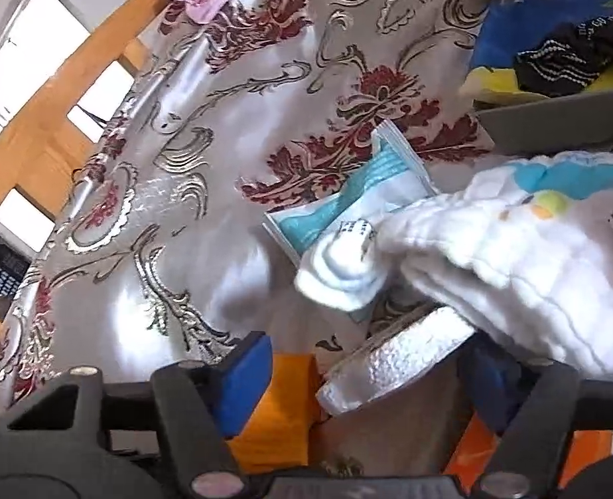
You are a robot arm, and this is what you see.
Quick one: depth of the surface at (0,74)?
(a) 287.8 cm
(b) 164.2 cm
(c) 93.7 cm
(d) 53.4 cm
(b)
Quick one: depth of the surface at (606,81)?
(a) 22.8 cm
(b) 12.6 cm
(a)
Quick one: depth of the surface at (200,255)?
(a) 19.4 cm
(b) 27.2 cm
(b)
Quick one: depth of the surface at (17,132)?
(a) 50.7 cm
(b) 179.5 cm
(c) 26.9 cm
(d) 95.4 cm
(a)
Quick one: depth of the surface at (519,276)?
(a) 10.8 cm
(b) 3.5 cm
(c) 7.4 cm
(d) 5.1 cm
(a)
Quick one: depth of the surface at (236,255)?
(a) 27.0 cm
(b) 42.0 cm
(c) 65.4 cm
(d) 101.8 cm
(a)
